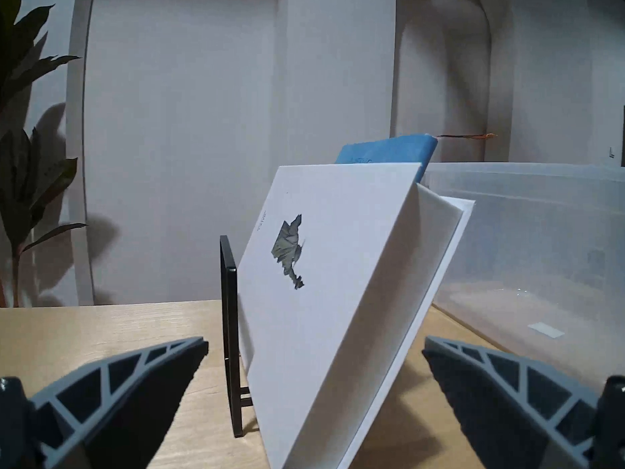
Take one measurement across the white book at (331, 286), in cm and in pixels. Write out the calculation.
Real size ≈ 16.8 cm
Edges: (262, 438), (387, 163)
Size in the image = √((387 − 262)² + (438 − 163)²) = 302 px
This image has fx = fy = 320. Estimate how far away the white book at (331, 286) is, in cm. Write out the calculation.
Depth = focal length × real size / size in the image = 320 × 16.8 / 302 = 17.8 cm
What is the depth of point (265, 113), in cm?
141.9
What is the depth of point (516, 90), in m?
1.667
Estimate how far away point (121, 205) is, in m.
1.300
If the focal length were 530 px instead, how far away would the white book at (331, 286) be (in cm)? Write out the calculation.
Depth = focal length × real size / size in the image = 530 × 16.8 / 302 = 29.5 cm
